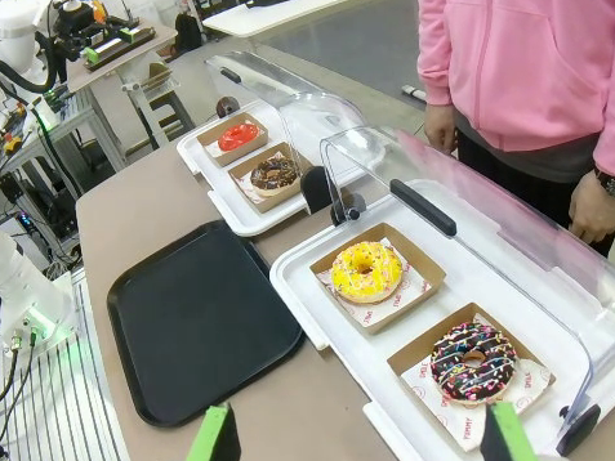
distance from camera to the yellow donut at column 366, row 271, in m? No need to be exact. Close to 0.61 meters.
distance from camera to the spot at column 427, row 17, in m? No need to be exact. Close to 0.71 meters.
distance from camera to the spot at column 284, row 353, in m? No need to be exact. Close to 0.57 meters.
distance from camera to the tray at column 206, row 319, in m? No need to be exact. Close to 0.67 meters.
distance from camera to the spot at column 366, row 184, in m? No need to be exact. Close to 0.69 meters.
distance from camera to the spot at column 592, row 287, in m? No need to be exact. Close to 0.34 meters.
